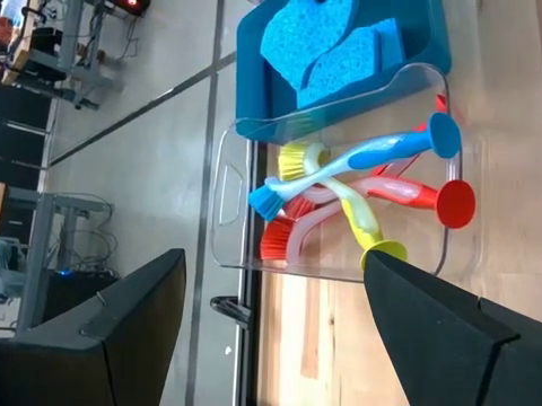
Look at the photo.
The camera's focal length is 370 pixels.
the blue sponge @ (348, 63) lateral side vs the fingertips: right
Camera frame vertical offset sign from the gripper's centerline for the blue sponge @ (348, 63): up
the blue sponge @ (348, 63) forward distance from tips along the gripper's axis: 334 mm
